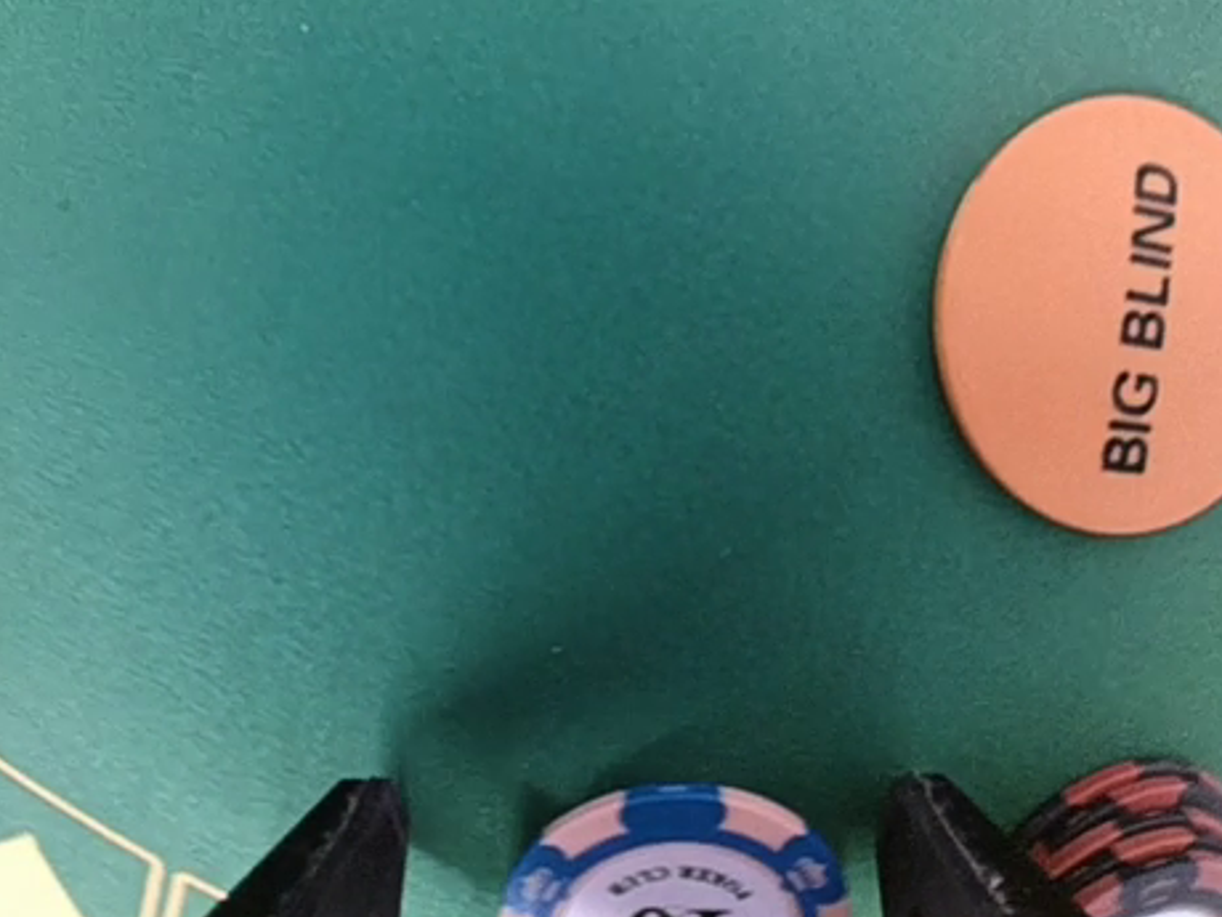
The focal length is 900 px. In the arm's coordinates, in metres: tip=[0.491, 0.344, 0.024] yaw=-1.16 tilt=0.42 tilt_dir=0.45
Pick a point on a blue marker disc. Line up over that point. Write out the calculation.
Blue marker disc: at (662, 889)
Going straight down, the gripper lands at: (641, 833)
Offset right in the picture: about 0.002 m
Offset up in the picture: about -0.003 m
Picture right, in the arm's axes = (cos(yaw), sin(yaw)) = (cos(-1.16), sin(-1.16)) = (0.399, -0.917)
Picture up, in the arm's axes = (-sin(yaw), cos(yaw)) = (0.917, 0.399)
Move = offset right * picture right + offset up * picture up = 0.002 * (0.399, -0.917) + (-0.003) * (0.917, 0.399) = (-0.002, -0.003) m
Target = tip + move = (0.491, 0.344) + (-0.002, -0.003) = (0.489, 0.341) m
Distance to move = sqrt((-0.002)^2 + (-0.003)^2) = 0.004 m
Lined up already (within 0.02 m)? 0.004 < 0.02, so yes
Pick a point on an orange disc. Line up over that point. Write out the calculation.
Orange disc: at (1119, 309)
Going straight down, the gripper lands at: (641, 833)
Offset right in the picture: about 0.055 m
Offset up in the picture: about 0.058 m
Picture right, in the arm's axes = (cos(yaw), sin(yaw)) = (cos(-1.16), sin(-1.16)) = (0.399, -0.917)
Picture up, in the arm's axes = (-sin(yaw), cos(yaw)) = (0.917, 0.399)
Move = offset right * picture right + offset up * picture up = 0.055 * (0.399, -0.917) + 0.058 * (0.917, 0.399) = (0.075, -0.027) m
Target = tip + move = (0.491, 0.344) + (0.075, -0.027) = (0.566, 0.317) m
Distance to move = sqrt(0.075^2 + (-0.027)^2) = 0.080 m
Lined up already (within 0.02 m)? 0.080 >= 0.02, so no
